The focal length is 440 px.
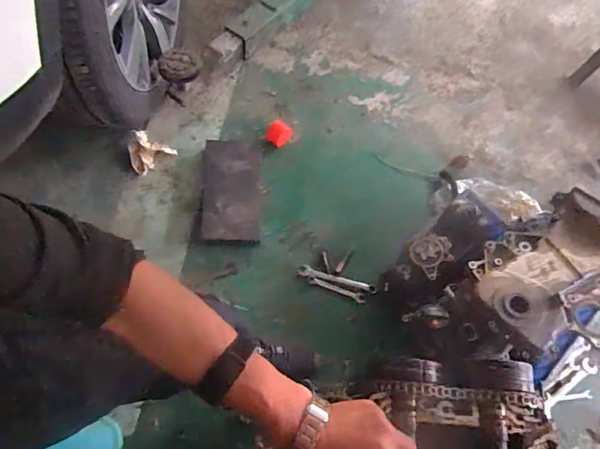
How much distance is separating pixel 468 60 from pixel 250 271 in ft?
3.495

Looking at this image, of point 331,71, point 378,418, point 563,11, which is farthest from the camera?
point 563,11

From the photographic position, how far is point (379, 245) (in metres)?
1.183

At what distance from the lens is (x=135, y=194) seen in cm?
120.4

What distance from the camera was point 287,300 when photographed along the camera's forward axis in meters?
1.087

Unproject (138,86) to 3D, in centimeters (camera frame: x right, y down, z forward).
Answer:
(-44.3, -38.0, 121.7)

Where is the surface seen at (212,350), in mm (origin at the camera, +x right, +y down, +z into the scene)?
(-77, 111, 390)

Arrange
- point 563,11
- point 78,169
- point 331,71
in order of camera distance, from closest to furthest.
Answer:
point 78,169 < point 331,71 < point 563,11

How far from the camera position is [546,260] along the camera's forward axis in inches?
37.99

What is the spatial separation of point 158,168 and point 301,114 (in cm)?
45.6

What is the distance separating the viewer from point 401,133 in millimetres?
1365

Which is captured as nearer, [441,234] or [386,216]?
[441,234]

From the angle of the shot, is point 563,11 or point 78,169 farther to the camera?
point 563,11

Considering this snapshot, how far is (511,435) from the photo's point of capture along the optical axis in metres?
0.479

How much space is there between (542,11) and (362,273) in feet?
4.369

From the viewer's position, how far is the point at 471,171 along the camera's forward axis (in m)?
1.322

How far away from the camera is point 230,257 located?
3.718ft

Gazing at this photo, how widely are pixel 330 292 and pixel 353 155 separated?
440 mm

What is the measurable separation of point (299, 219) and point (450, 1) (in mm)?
1121

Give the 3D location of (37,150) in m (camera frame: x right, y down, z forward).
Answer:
(-0.703, -0.199, 1.190)

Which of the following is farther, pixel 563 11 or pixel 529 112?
pixel 563 11

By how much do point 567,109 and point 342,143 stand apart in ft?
2.507

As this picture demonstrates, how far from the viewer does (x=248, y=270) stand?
3.661 ft
